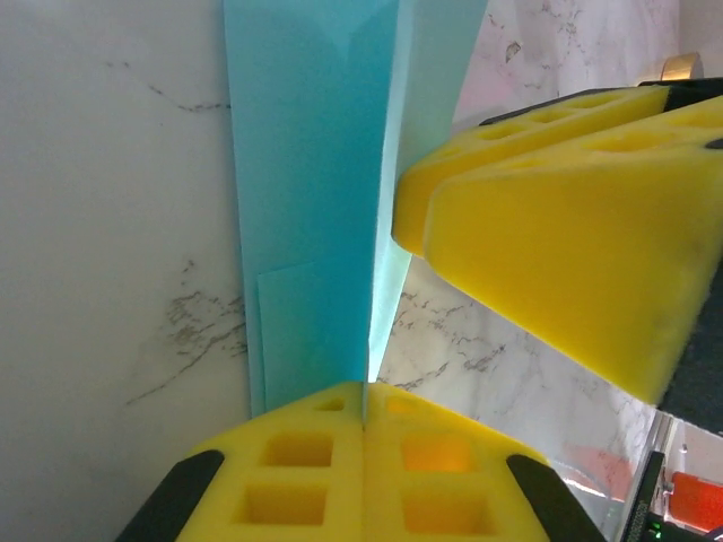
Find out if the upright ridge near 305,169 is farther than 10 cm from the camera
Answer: No
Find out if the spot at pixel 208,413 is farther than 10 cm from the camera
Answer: No
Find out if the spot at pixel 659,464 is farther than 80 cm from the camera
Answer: No
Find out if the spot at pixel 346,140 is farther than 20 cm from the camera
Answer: No
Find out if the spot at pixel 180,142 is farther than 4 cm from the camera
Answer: Yes
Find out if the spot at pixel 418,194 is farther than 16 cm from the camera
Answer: No
